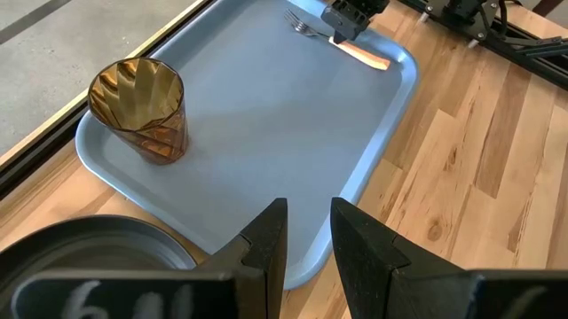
How far ahead of the fingertips, along the gripper's axis, is the amber patterned cup, in centimetres? Return JSON.
Answer:
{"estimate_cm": 23.2}
Before grasping the amber patterned cup, what lateral and vertical alignment move is needed, in centimetres? Return JSON. Positive means left and down.
Answer:
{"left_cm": 18.2, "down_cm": -1.2}
from the fingertips, is the tray at (296, 111) under 67 cm away
Return JSON.
Answer:
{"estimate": true}
